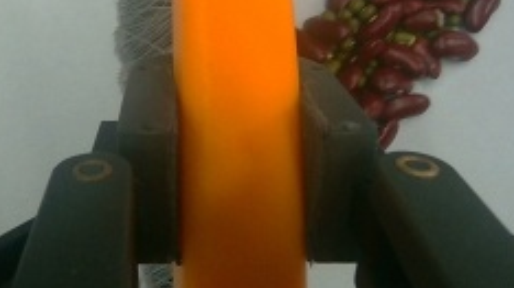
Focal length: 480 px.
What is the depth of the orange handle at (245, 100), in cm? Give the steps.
Actual size ~ 2.1 cm
Endpoints: (179, 101), (297, 100)
Size in pixels = sqrt((297 - 179)**2 + (101 - 100)**2) = 118 px
Distance from the camera = focal length * actual size / size in pixels = 480 * 2.1 / 118 = 8.5 cm
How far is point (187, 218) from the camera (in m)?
0.08
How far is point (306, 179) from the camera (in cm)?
8.1
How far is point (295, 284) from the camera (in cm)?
8.0
